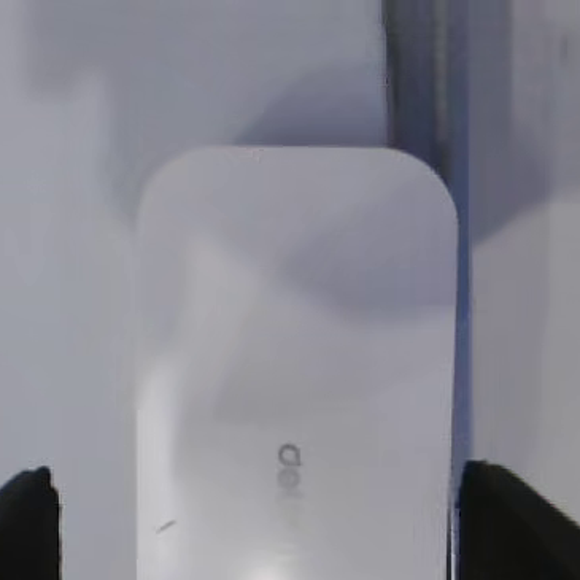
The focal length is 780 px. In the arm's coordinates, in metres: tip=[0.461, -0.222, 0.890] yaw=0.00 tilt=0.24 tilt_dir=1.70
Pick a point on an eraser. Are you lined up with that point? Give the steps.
Eraser: at (297, 447)
Spot straight below the gripper: (255, 457)
Offset right in the image: about 0.008 m
Offset up in the image: about 0.002 m
Image right, in the arm's axes = (cos(yaw), sin(yaw)) = (cos(0.00), sin(0.00)) = (1.000, 0.000)
Image up, in the arm's axes = (-sin(yaw), cos(yaw)) = (0.000, 1.000)
Move = offset right * image right + offset up * image up = 0.008 * (1.000, 0.000) + 0.002 * (0.000, 1.000) = (0.008, 0.002) m
Target = tip + move = (0.461, -0.222) + (0.008, 0.002) = (0.469, -0.220) m
Length of the move = sqrt(0.008^2 + 0.002^2) = 0.008 m
Lined up (within 0.02 m)? 0.008 < 0.02, so yes
